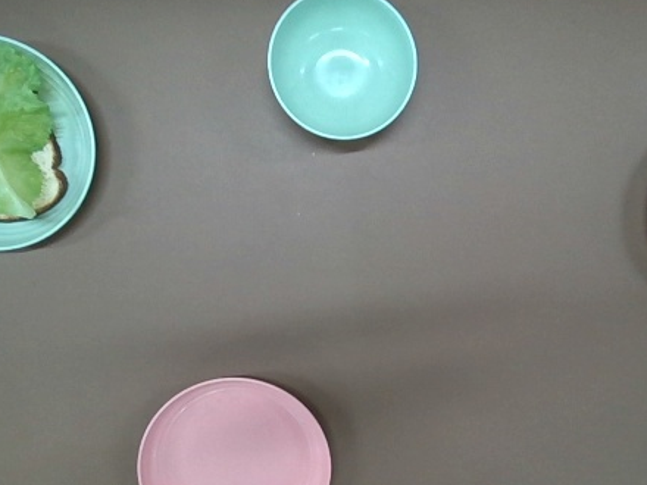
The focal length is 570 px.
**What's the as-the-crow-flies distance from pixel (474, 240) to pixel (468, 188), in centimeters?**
Close to 5.3 centimeters.

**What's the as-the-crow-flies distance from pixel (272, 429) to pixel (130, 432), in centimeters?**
Close to 15.0 centimeters.

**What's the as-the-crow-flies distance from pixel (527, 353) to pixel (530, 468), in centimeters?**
Close to 13.1 centimeters.

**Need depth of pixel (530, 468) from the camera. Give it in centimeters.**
Approximately 59.9 centimeters.

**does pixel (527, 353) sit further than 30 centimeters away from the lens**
yes

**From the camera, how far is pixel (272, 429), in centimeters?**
Maybe 59.1 centimeters.

